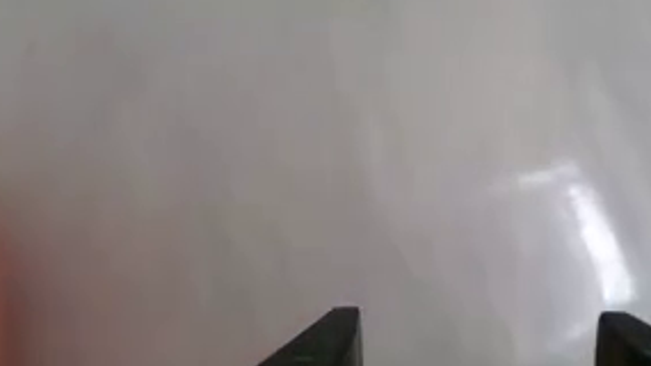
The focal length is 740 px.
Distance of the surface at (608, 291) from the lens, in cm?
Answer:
Maybe 17 centimeters.
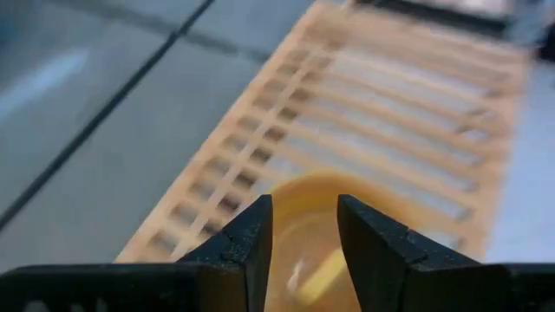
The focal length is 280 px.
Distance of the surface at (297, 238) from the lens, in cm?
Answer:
Maybe 21 centimeters.
